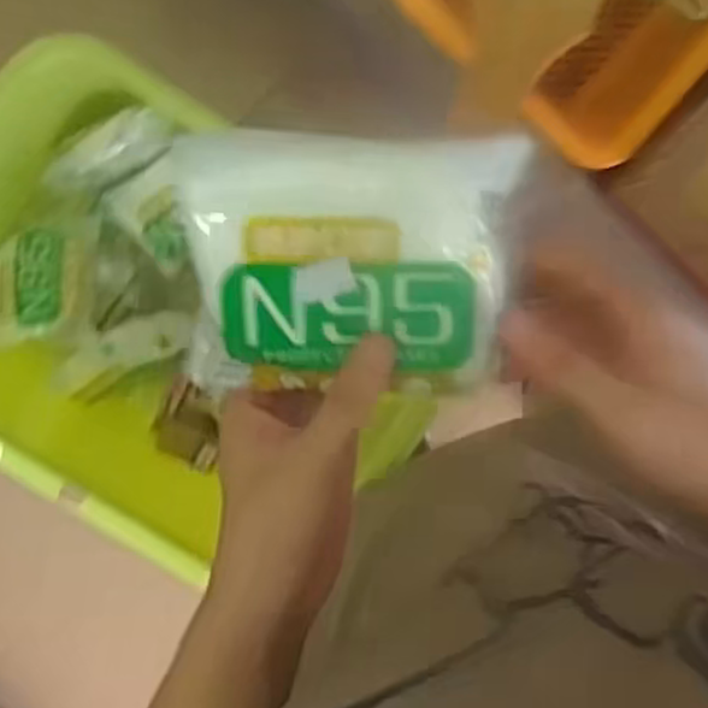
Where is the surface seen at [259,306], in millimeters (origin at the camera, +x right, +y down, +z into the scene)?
(-39, -22, 403)

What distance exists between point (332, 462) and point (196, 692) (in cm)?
11.4

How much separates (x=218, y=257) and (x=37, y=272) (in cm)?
67.3

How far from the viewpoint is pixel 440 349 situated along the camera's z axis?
40.5 cm

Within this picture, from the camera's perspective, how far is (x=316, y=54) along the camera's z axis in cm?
128.6

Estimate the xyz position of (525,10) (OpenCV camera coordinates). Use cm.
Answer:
(11.9, -24.2, 60.8)

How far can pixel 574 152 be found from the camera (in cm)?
62.7

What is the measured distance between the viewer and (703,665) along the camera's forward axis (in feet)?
1.059

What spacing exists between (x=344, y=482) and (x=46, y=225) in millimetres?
677

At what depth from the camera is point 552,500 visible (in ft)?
1.712

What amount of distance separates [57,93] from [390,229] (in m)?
0.648

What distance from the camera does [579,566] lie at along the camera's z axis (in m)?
0.421

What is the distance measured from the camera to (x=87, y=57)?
0.901 meters

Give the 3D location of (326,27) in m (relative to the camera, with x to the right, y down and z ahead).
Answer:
(-0.038, -0.455, 1.246)

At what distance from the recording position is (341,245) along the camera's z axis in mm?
387

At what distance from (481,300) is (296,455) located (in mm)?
105

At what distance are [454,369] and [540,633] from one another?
0.115 meters

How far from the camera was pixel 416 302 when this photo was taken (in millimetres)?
397
